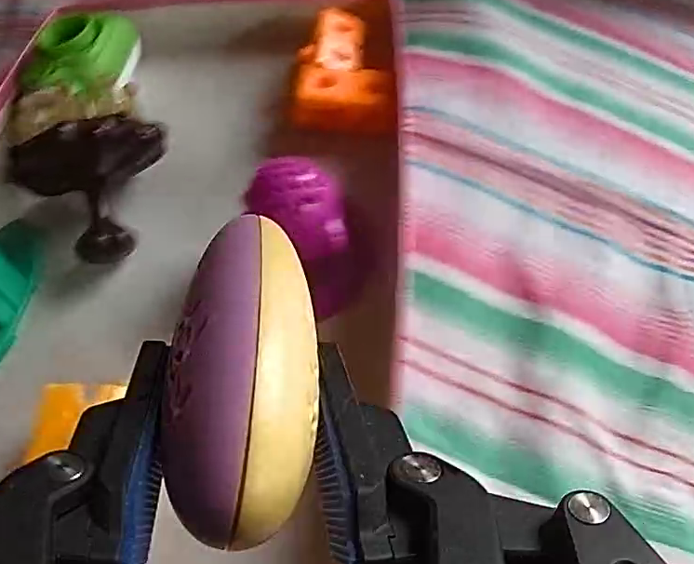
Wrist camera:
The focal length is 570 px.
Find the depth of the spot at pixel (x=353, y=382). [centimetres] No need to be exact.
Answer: approximately 18 centimetres
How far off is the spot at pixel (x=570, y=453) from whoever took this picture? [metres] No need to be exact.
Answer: approximately 0.17 metres
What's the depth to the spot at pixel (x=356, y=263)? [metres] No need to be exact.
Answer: approximately 0.20 metres
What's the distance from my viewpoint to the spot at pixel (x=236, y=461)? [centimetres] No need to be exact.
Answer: approximately 8 centimetres
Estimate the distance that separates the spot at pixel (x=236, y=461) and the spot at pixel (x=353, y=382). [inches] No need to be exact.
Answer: approximately 4 inches
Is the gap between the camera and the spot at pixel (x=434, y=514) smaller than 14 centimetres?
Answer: yes
